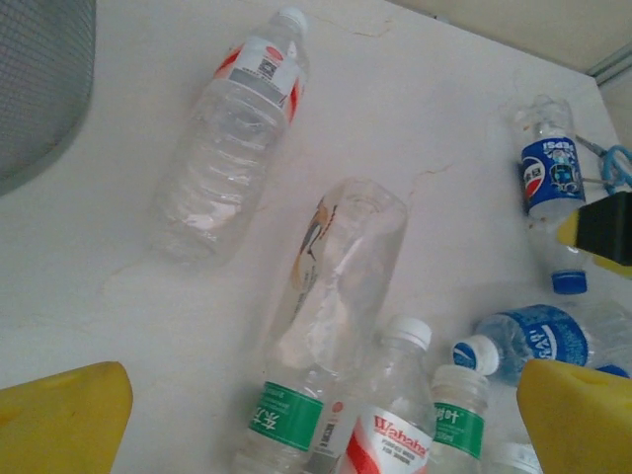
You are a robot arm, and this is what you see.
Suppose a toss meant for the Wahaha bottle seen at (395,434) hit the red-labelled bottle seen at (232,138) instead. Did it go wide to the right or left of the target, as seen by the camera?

left

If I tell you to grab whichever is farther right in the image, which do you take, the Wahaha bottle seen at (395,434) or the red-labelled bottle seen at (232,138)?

the Wahaha bottle

